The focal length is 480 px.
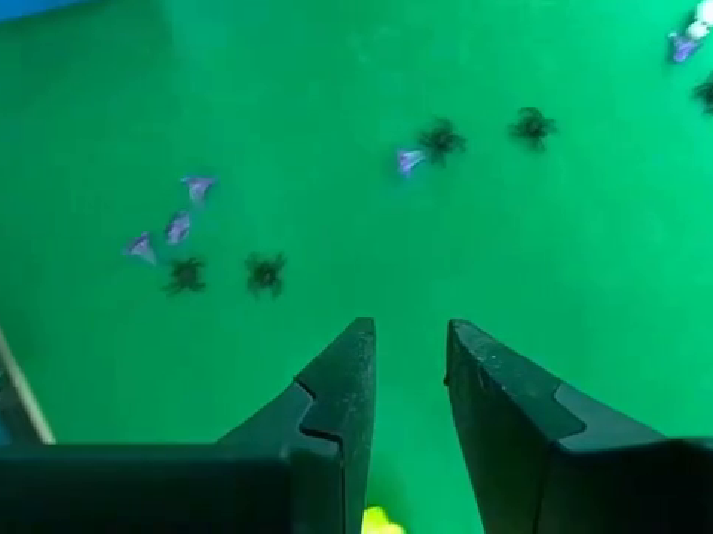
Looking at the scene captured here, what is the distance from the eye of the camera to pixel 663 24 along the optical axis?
34.6 centimetres

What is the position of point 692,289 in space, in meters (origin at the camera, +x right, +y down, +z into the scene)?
(0.250, 0.017, 0.347)

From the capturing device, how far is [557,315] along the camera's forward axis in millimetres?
343

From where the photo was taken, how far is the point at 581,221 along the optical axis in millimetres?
344

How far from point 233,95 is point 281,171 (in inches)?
2.43

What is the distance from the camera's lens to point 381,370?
340 mm

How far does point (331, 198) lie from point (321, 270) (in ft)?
0.17

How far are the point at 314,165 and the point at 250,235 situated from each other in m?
0.07

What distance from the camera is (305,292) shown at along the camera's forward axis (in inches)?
13.32

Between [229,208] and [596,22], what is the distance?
298 mm

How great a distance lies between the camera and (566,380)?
34.4 centimetres

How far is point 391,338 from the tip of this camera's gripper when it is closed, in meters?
0.23

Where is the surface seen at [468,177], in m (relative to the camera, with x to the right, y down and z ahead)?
(0.080, -0.064, 0.342)

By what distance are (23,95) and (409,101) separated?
263 mm

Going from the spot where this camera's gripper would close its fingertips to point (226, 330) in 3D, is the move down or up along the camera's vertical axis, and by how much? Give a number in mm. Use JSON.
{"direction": "down", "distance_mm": 25}

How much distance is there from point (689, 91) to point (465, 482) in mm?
332

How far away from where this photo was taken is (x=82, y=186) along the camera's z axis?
33.4cm

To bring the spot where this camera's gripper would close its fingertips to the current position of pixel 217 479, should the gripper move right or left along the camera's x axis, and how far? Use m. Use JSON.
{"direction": "left", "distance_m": 0.025}

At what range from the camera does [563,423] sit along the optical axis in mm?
62

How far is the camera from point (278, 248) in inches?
13.30

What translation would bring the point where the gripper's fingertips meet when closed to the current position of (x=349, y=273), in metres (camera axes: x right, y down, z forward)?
(-0.019, -0.014, 0.231)

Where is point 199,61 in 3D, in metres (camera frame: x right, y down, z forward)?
(-0.108, -0.142, 0.337)
